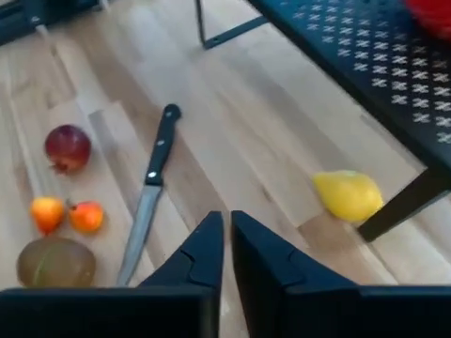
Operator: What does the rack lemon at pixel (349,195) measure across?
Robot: About 0.047 metres.
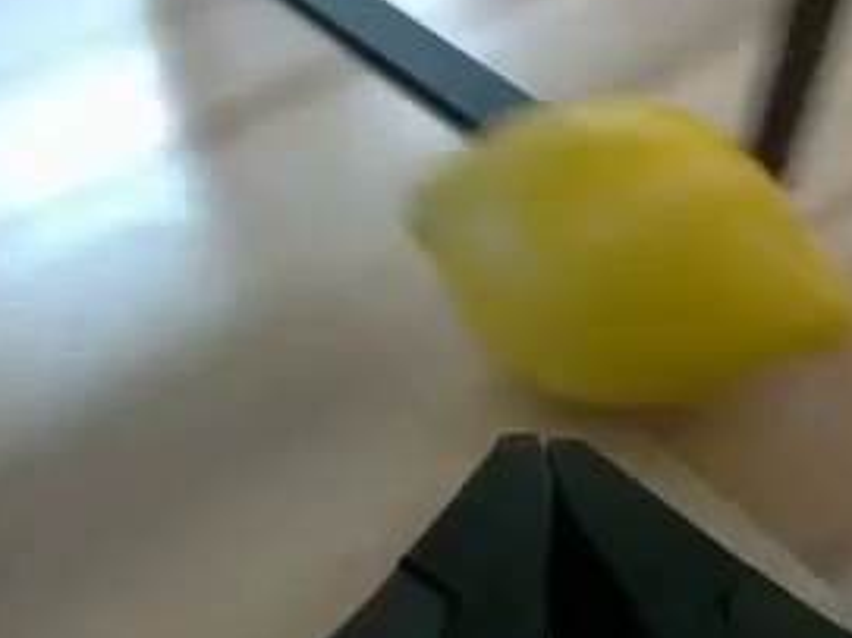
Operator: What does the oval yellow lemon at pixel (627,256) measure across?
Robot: About 0.045 metres.
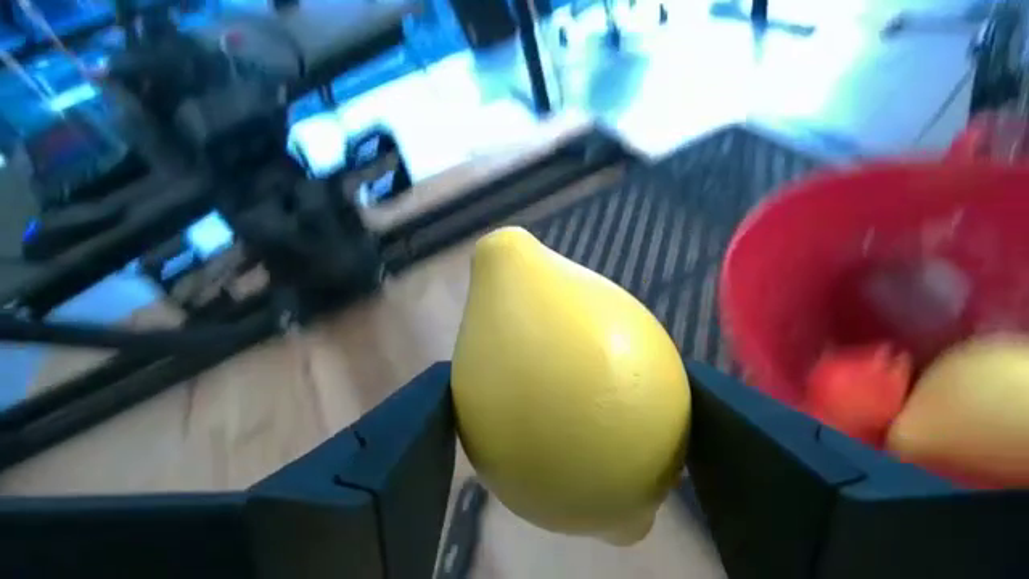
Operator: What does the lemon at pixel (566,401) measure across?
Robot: About 0.042 metres.
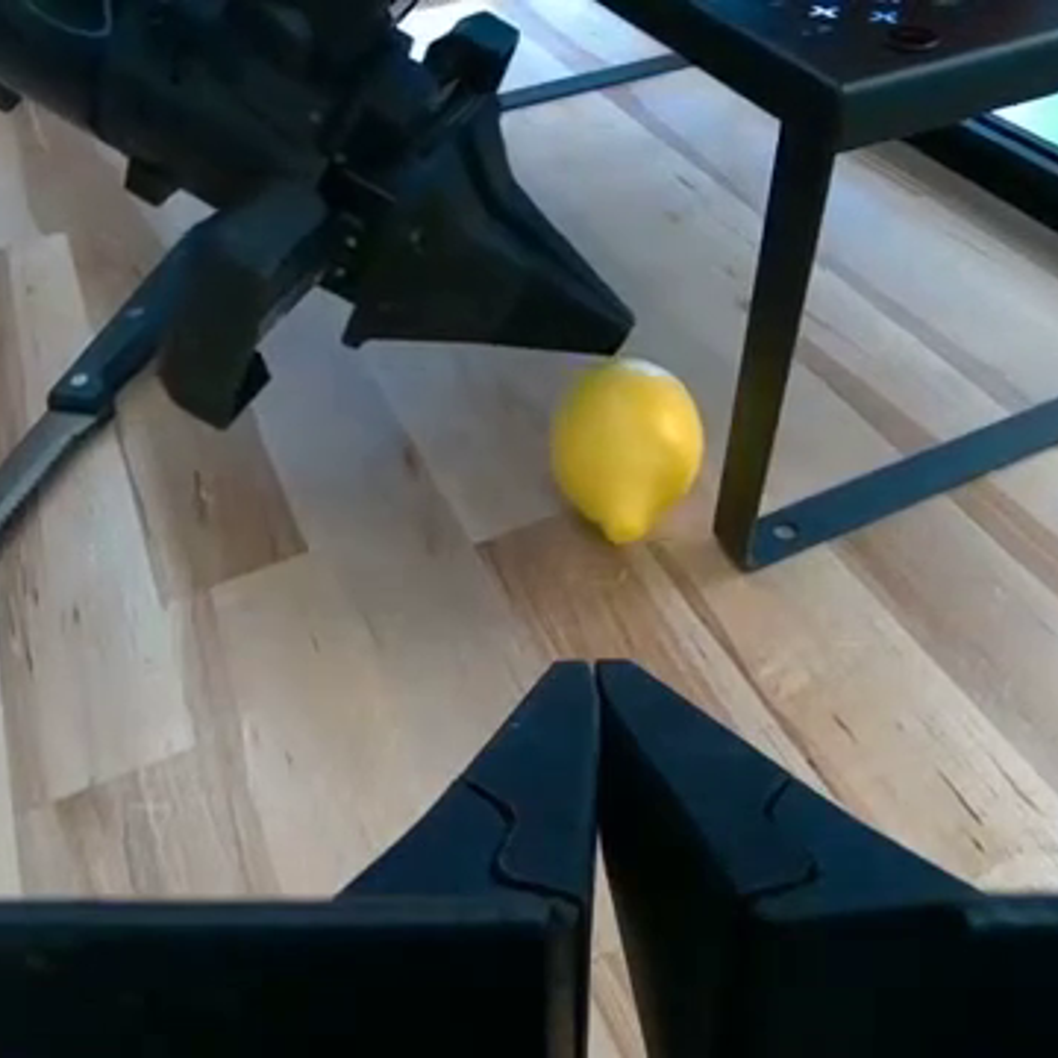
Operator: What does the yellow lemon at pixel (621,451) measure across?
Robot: About 0.046 metres.
